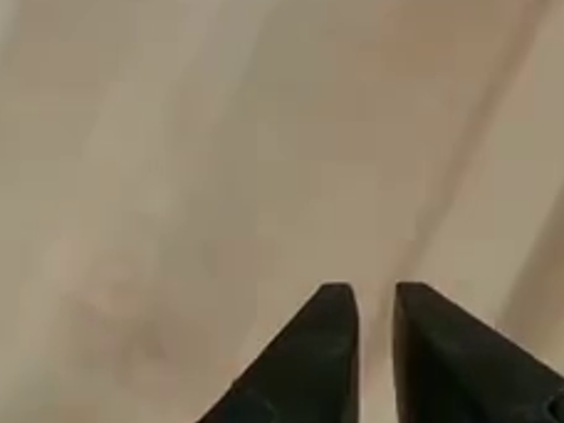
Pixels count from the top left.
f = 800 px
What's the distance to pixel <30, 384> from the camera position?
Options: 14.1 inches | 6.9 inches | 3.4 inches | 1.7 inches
14.1 inches
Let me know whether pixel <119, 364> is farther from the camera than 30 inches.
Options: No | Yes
No
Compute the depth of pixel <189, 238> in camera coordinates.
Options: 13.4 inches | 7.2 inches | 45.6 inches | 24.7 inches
13.4 inches
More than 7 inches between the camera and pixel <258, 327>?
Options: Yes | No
Yes
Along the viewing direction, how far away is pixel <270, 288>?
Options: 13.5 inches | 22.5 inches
13.5 inches
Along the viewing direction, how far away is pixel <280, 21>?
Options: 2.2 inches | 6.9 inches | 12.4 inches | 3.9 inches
12.4 inches
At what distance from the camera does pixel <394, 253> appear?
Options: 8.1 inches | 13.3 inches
13.3 inches
